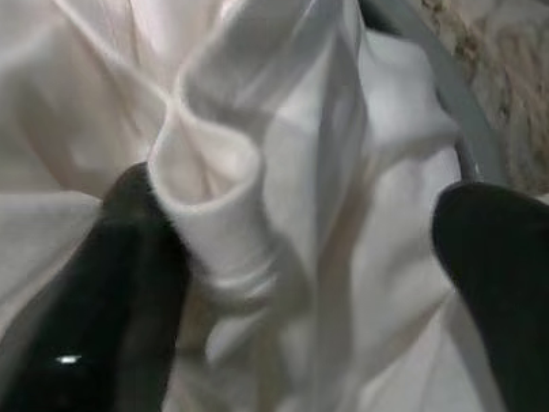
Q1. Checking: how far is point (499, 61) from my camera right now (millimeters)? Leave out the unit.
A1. 886

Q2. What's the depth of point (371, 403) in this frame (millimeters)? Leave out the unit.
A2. 123

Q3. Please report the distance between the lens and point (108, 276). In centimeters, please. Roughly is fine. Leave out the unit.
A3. 7

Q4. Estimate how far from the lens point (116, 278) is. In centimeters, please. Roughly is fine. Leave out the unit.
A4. 7

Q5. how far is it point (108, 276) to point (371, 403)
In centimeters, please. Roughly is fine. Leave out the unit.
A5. 8

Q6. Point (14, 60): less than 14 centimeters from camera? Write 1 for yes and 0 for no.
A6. 1

